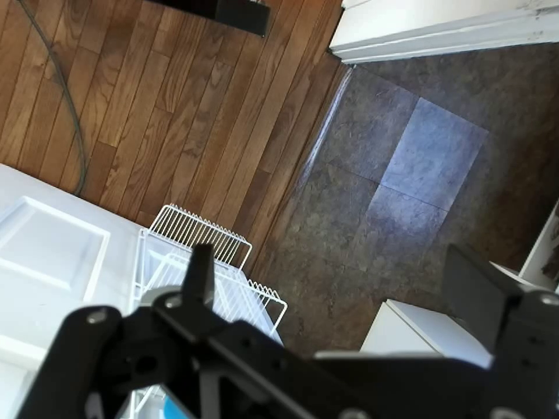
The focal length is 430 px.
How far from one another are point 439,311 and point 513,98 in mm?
775

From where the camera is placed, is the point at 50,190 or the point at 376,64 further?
the point at 376,64

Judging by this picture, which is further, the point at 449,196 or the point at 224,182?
the point at 449,196

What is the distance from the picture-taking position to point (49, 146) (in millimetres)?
1143

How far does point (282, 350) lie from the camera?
0.091m

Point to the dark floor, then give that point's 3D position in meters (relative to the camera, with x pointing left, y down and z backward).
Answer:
(328, 244), at (-0.159, 0.116, -1.416)

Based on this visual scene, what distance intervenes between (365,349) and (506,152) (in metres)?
0.834

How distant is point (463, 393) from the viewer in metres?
0.088

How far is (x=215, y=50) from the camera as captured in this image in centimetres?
117.5

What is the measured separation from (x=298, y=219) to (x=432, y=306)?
633mm

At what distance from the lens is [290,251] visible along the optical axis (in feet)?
4.541

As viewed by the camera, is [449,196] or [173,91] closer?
[173,91]

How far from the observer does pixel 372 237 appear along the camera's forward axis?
145.6cm

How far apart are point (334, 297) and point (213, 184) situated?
1.892ft

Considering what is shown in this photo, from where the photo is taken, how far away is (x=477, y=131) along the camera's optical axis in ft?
4.805

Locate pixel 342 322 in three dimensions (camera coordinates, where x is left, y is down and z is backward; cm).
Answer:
(-21.7, 39.3, -150.3)

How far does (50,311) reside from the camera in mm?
651

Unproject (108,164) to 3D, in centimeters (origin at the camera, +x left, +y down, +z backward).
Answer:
(48.7, -12.9, -118.7)
